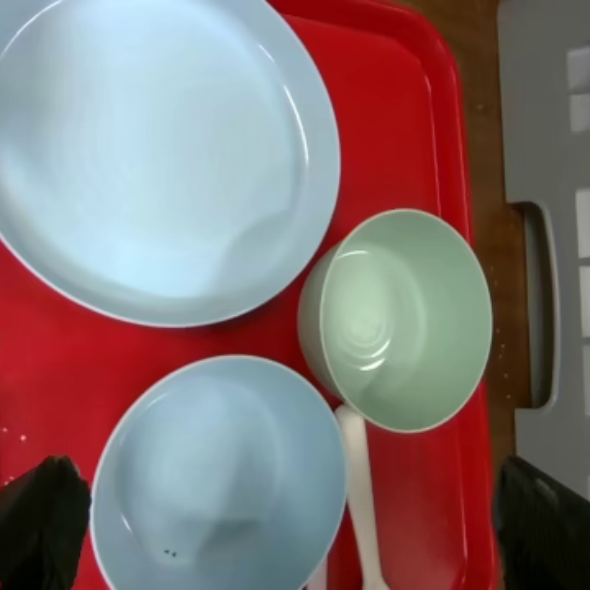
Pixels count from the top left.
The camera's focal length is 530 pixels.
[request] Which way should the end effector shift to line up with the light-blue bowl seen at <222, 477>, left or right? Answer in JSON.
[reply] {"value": "left"}
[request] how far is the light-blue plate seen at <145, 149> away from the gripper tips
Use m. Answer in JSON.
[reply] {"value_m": 0.212}
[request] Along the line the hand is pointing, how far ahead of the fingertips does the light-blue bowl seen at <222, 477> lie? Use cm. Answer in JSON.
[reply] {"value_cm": 13.4}
